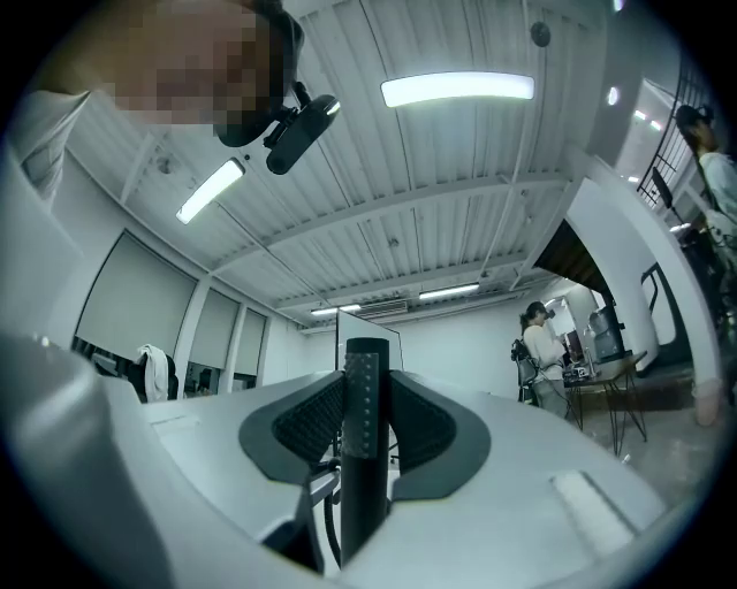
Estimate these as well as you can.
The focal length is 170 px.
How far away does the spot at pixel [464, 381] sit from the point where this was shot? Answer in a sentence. The estimated depth of the spot at pixel [464, 381] from the camera is 320.0cm.
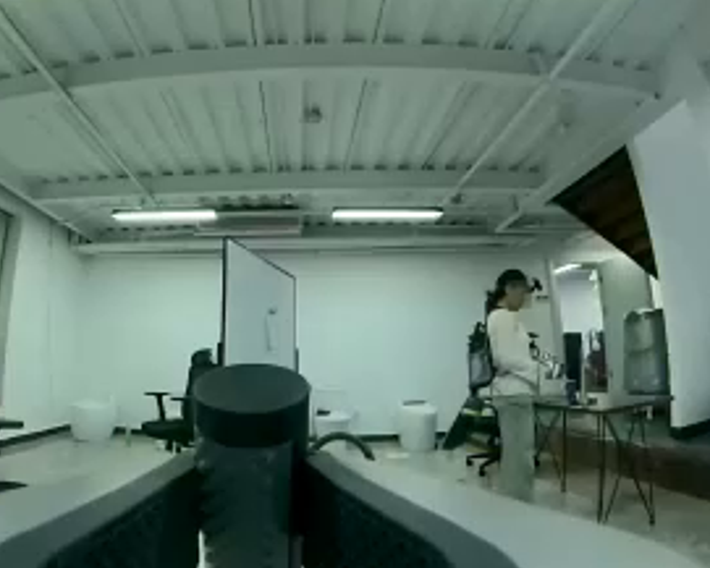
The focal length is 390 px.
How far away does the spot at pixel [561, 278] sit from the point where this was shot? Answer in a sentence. The estimated depth of the spot at pixel [561, 278] from the camera is 584.6cm.
